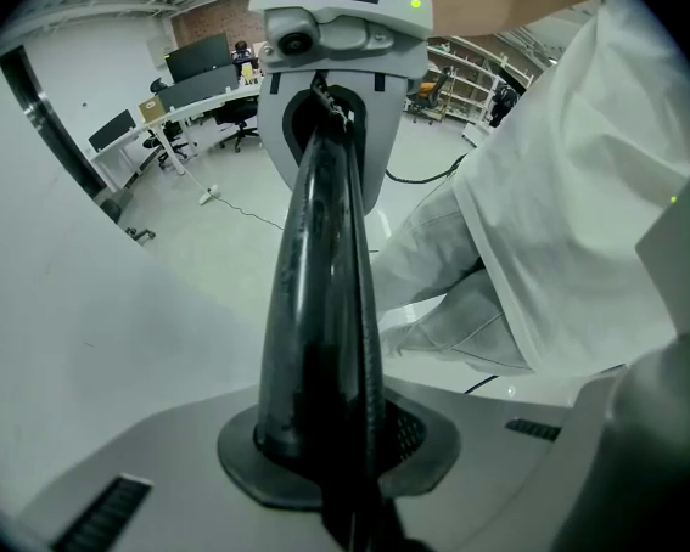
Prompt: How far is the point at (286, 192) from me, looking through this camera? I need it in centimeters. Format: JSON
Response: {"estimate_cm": 146.9}

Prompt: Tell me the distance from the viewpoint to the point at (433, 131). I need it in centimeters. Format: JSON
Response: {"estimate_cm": 243.4}

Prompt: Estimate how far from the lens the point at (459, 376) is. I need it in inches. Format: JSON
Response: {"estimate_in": 37.8}

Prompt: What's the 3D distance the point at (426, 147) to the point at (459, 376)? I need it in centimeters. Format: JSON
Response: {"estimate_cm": 264.7}

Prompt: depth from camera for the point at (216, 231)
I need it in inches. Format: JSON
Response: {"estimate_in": 48.1}

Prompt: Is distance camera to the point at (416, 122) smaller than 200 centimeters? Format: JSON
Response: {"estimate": false}

